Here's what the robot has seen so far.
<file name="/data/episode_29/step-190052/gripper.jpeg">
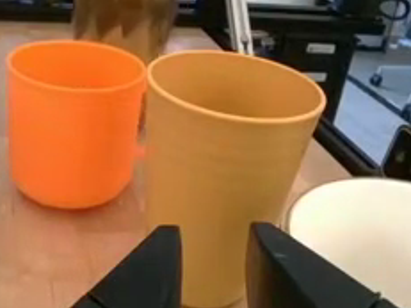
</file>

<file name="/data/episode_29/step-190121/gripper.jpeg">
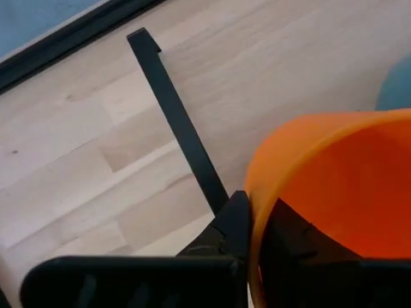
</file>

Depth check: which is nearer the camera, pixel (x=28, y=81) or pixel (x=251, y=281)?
That would be pixel (x=251, y=281).
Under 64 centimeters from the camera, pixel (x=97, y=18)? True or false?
True.
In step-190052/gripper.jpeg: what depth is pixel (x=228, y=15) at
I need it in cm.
Approximately 71.8 centimeters.
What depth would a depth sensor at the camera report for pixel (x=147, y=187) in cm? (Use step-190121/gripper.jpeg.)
Somewhere near 32.5 centimeters.
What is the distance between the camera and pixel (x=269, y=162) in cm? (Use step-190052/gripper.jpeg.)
About 25.6 centimeters.
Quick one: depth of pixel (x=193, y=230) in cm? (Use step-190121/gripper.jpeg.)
Looks like 32.2 centimeters.
